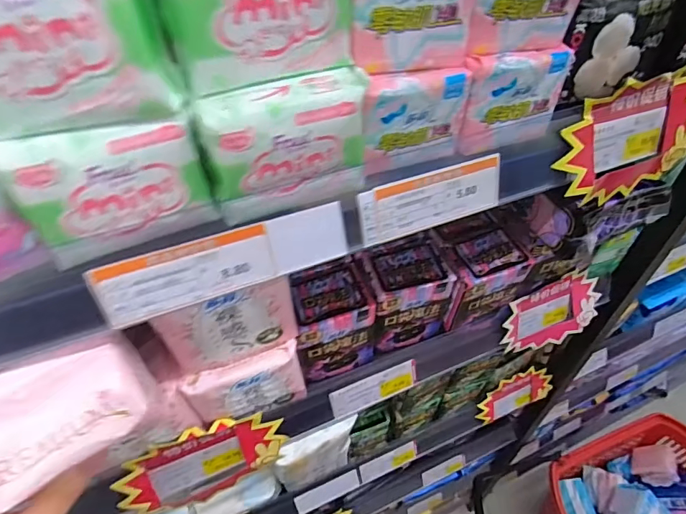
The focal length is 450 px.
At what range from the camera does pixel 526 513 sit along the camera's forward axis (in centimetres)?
142.6

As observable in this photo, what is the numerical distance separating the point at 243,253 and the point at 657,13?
0.325 m

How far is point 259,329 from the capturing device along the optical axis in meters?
0.352

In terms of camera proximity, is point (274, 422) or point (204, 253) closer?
point (204, 253)

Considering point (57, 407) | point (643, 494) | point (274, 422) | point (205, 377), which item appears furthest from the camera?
point (643, 494)

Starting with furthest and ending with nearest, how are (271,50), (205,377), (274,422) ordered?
(274,422), (205,377), (271,50)

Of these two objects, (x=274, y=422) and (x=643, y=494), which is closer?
(x=274, y=422)

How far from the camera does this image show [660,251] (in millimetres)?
517

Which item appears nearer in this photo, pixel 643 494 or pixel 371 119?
pixel 371 119

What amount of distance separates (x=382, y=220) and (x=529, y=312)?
0.321 m

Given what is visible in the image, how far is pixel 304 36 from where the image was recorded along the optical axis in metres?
0.222

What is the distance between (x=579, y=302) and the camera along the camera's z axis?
54.6 cm

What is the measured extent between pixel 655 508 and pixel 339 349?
47.65 inches

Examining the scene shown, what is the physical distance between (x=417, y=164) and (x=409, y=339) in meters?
0.245

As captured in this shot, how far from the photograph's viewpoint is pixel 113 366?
0.845ft

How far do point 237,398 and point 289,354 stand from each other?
62 millimetres

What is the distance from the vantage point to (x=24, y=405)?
9.70 inches

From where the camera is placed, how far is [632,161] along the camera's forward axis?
359 mm

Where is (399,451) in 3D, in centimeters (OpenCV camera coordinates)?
(9.1, 31.0, 70.9)

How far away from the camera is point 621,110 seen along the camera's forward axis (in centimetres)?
33.2

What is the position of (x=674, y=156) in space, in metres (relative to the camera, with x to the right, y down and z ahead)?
(0.286, -0.087, 0.368)

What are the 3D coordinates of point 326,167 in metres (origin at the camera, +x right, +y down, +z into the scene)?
(-0.009, -0.052, 0.260)

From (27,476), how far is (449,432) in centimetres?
63.9
